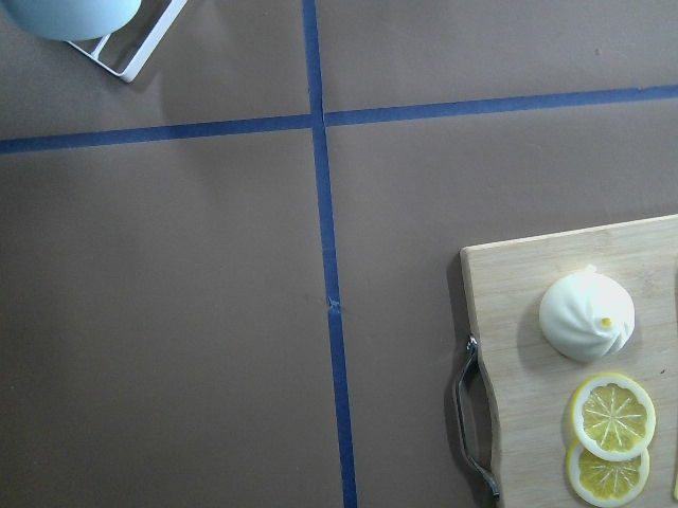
The distance separating the surface at (631, 234) and the surface at (49, 83) is roughly 43.1 cm.
The real-world distance between the surface at (371, 403) and the surface at (293, 251) is approximately 12.4 cm.
The z-distance from the camera to the surface at (631, 234) is 34.8 cm.
The direct distance between the surface at (297, 256) and the surface at (441, 148) works out to 13.0 cm.
